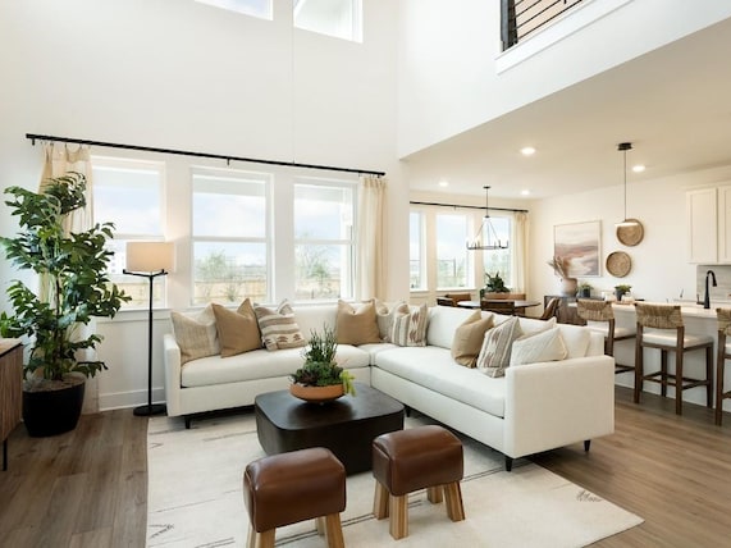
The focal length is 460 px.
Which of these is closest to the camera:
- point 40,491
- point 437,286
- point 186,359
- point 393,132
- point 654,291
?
point 40,491

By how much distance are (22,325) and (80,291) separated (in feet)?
1.55

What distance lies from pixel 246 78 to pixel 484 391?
4.07 meters

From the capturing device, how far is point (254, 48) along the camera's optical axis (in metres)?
5.03

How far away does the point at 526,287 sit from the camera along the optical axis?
926cm

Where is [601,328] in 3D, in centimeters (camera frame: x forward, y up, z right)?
(476, -58, 250)

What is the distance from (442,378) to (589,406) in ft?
3.30

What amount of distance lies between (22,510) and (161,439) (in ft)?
3.55

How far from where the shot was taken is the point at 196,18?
15.6ft

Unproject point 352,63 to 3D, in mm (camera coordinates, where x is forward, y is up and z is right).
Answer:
(5538, 2554, -152)

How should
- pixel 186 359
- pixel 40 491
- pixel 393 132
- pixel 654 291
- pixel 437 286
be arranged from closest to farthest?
pixel 40 491 < pixel 186 359 < pixel 393 132 < pixel 654 291 < pixel 437 286

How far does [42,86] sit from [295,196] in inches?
98.9

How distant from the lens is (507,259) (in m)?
9.14

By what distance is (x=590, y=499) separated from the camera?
248cm

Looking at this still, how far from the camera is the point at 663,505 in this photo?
2412mm

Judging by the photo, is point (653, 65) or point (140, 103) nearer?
point (653, 65)

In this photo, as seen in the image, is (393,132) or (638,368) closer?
(638,368)

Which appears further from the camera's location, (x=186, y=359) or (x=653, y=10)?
(x=186, y=359)

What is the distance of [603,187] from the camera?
7.70 metres

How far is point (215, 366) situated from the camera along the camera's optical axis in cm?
391

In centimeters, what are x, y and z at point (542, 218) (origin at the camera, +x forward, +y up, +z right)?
(903, 112, 354)

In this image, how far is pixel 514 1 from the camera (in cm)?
403

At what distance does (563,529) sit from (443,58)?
4.45 metres
